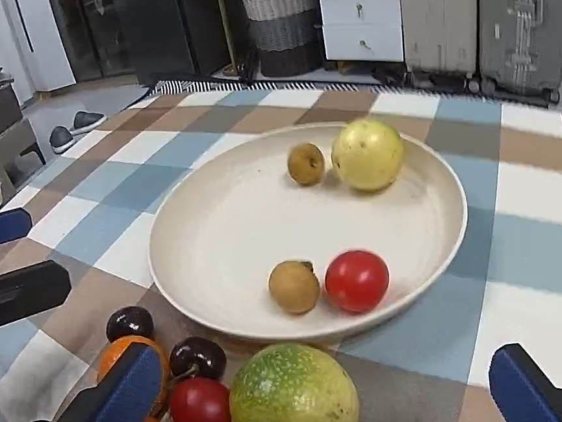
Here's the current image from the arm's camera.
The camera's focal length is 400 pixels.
Prompt: If the photo is trimmed a little at a time from the bottom, which of the green fruit located at (294,399) or the red tomato located at (356,279) gets cut off first?
Response: the green fruit

Prompt: Does the green fruit located at (294,399) fail to be farther from the lens than the red tomato located at (356,279)?
Response: yes

Prompt: Does a band rising from the image's bottom edge touch the red tomato located at (356,279) before it touches the green fruit located at (294,399)?
Response: no

